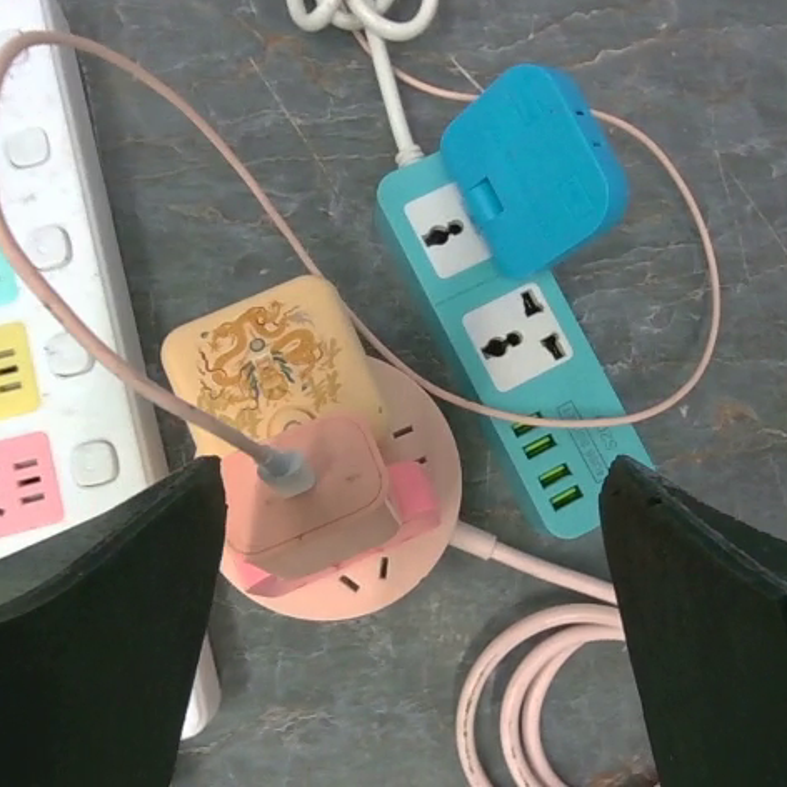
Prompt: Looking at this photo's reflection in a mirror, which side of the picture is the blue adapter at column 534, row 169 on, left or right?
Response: left

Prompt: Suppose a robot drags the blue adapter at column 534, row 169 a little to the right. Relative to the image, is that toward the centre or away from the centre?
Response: away from the centre

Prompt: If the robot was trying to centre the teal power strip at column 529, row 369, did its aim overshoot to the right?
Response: no

